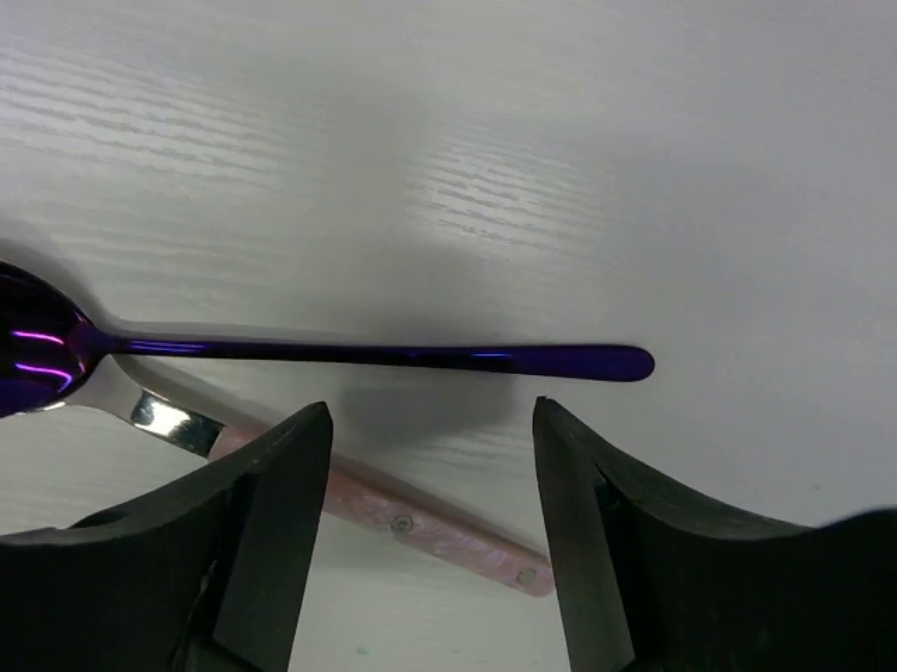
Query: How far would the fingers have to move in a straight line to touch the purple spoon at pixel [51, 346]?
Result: The separation between the fingertips and the purple spoon at pixel [51, 346] measures 9.9 centimeters.
